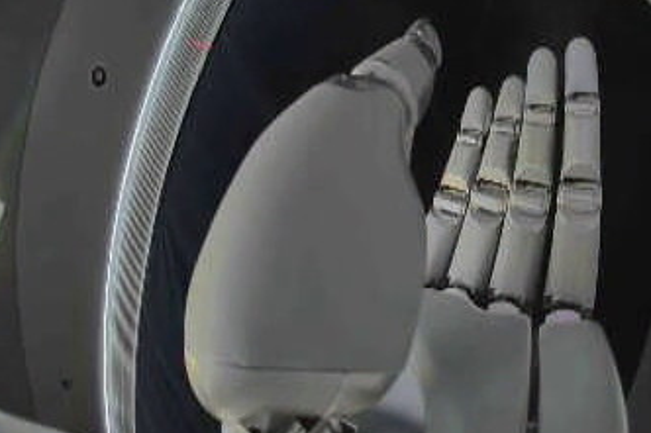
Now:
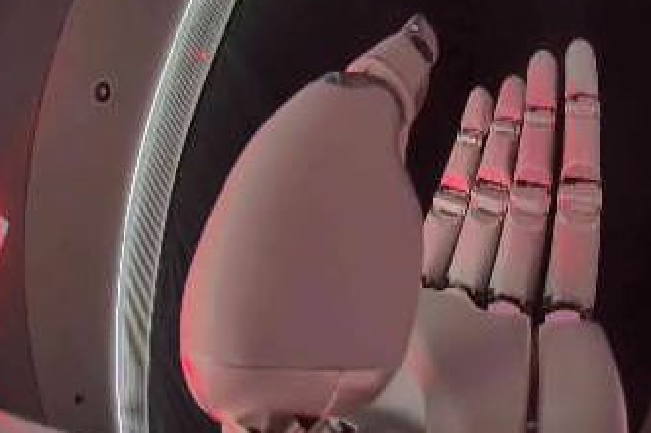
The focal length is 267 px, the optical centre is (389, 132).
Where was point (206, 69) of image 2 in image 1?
[203, 58]
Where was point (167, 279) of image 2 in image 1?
[156, 265]
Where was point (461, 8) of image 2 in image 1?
[459, 12]
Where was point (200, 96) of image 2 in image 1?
[196, 85]
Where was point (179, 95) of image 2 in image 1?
[175, 83]
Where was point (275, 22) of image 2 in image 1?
[274, 15]
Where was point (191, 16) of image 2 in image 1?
[189, 5]
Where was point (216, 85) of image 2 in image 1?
[213, 74]
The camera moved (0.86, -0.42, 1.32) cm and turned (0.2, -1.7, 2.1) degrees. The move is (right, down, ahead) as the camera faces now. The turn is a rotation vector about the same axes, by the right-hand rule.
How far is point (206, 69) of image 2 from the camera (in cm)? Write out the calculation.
In image 1: (203, 58)
Lens distortion: too large to triangulate
Estimated depth: about 111.9 cm
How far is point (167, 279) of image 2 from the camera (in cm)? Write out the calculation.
In image 1: (156, 265)
Lens distortion: too large to triangulate
Estimated depth: about 86.6 cm
